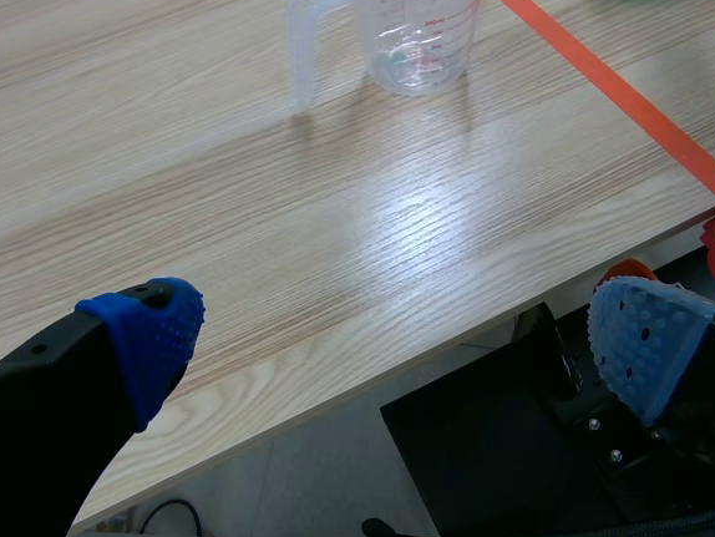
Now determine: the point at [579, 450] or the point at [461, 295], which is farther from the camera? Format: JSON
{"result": "point at [579, 450]"}
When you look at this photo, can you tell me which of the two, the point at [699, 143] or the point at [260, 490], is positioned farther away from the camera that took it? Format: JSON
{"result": "point at [260, 490]"}
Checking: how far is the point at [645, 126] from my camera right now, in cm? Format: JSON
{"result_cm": 32.3}
